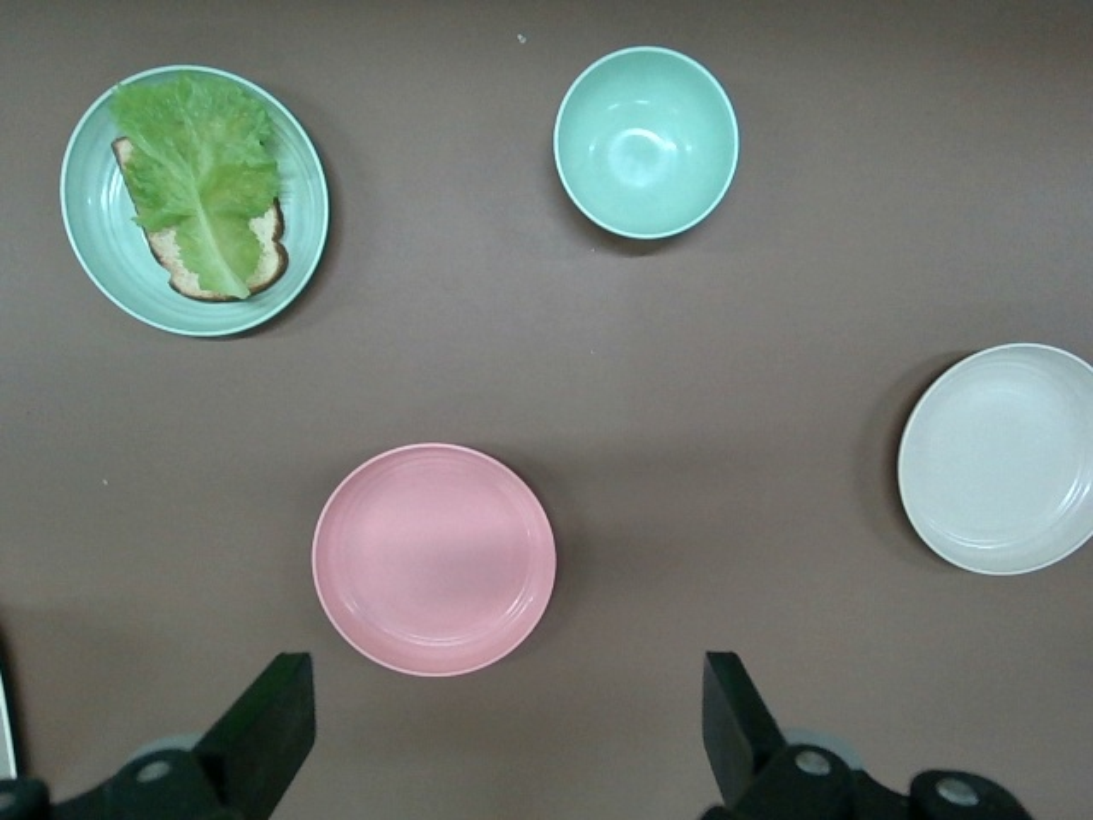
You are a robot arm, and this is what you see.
[request] Find the true width of the pink plate near (434, 559). (Unit: millimeters)
[reply] 199 millimetres
[request] how far apart the pink plate near (434, 559) and the beige plate near (1005, 460)
(Unit: millimeters)
[reply] 496 millimetres
[request] camera to the pink plate near (434, 559) distance pls
(Unit: millimeters)
[reply] 563 millimetres
